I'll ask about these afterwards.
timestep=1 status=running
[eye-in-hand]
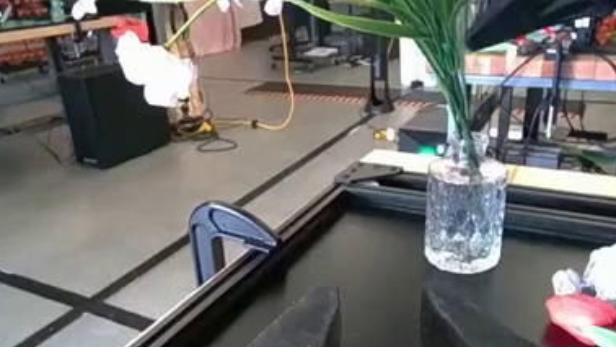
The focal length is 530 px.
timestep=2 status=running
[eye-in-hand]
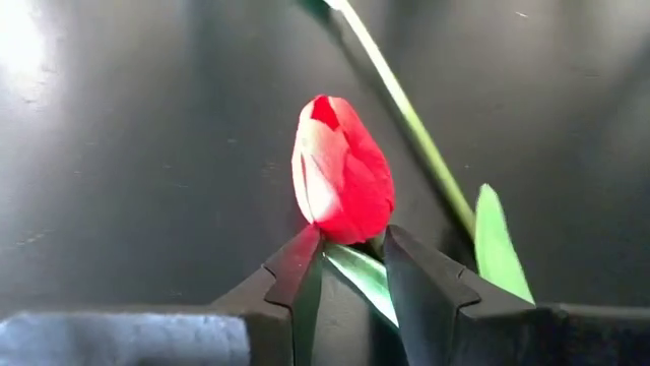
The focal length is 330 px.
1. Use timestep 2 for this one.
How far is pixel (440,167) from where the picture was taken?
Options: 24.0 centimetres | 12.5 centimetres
12.5 centimetres
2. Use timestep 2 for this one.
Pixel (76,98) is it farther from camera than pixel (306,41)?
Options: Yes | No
No
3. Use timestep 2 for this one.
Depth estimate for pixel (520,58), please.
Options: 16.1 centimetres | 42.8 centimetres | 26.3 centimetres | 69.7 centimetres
16.1 centimetres
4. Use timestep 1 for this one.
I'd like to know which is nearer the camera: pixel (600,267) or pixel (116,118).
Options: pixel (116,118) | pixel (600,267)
pixel (600,267)
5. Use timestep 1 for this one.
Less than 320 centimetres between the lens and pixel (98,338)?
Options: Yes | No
Yes
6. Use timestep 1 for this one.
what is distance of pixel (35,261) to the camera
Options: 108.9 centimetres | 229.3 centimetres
229.3 centimetres
